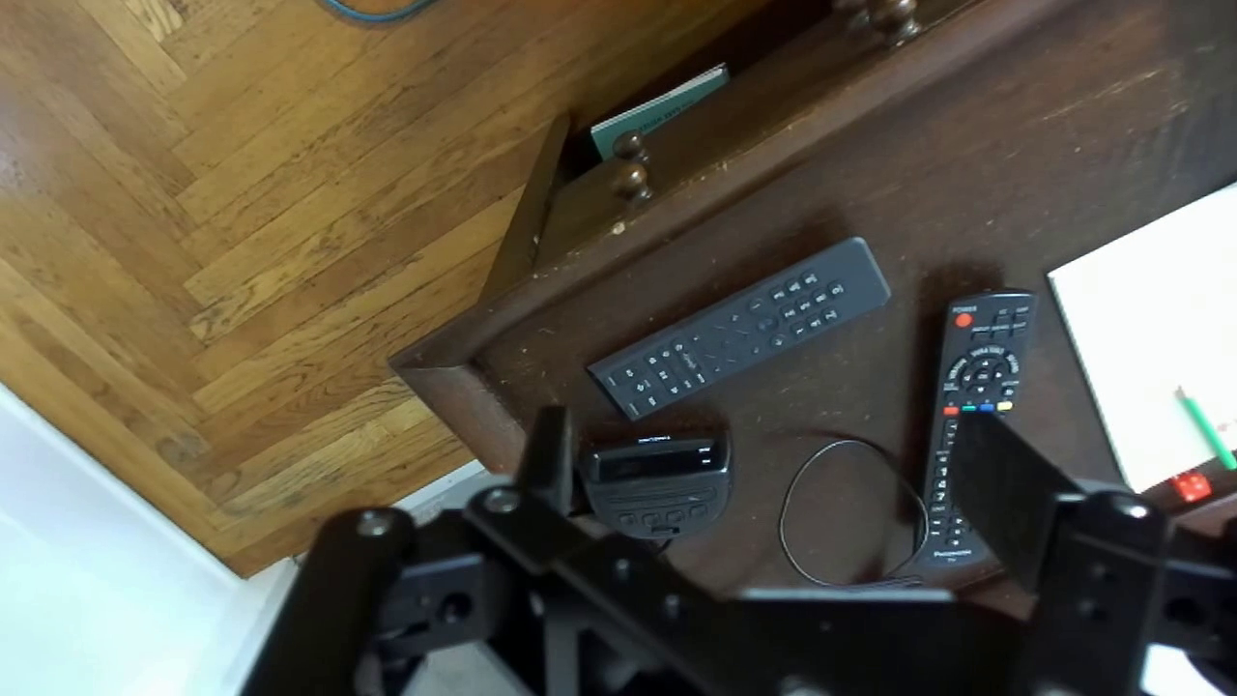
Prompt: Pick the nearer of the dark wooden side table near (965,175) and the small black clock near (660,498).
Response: the dark wooden side table

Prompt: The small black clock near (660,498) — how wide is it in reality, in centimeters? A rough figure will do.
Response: 9 cm

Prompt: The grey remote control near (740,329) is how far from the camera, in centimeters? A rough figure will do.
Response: 40 cm

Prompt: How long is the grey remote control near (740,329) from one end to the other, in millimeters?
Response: 170 mm

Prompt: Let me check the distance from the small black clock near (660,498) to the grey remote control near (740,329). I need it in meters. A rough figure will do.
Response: 0.12 m

